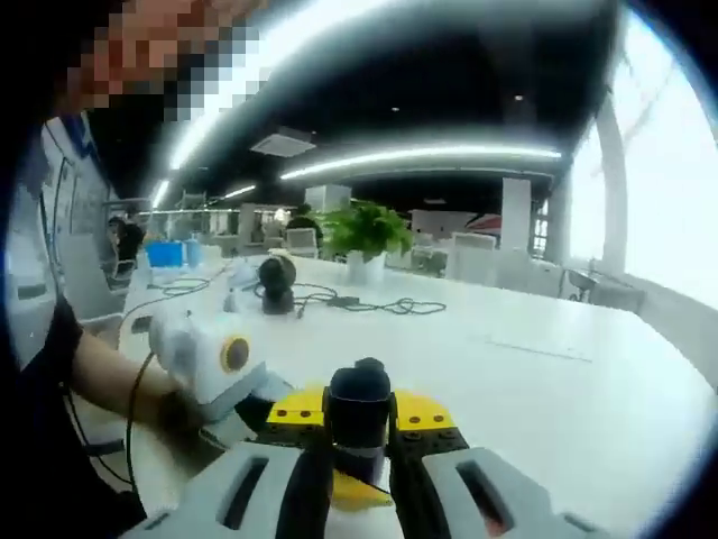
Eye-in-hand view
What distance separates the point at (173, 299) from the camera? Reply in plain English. 0.55 m from the camera.
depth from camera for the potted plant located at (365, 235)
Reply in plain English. 0.84 m or so.
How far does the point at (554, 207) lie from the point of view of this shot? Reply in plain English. The depth is 3.77 m.
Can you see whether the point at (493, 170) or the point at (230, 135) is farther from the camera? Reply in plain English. The farther one is the point at (493, 170).
